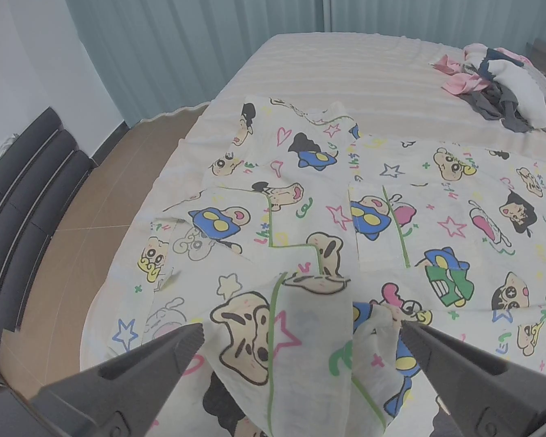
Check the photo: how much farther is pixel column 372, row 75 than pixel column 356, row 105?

77 mm

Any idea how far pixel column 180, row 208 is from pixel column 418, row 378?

235 mm

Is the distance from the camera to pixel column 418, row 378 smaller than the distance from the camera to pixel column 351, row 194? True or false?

true

